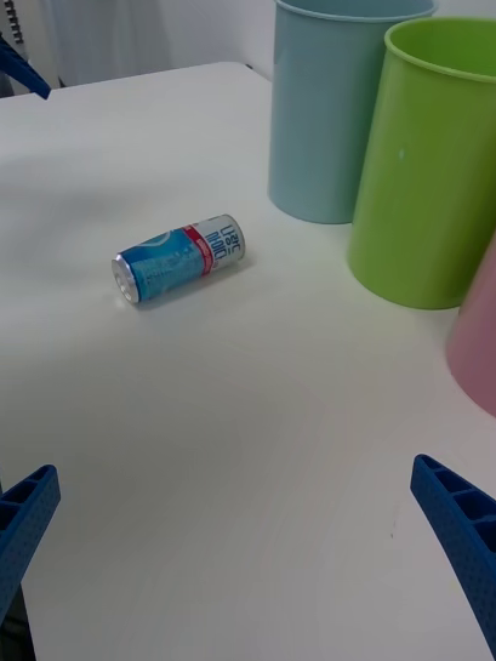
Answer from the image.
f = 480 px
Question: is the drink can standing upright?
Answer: no, it's lying on its side

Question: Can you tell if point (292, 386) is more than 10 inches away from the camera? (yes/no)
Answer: Yes

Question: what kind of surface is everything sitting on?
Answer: It's a smooth, plain white tabletop.

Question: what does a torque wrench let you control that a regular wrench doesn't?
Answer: how tightly a fastener is turned

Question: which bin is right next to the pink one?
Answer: the green one

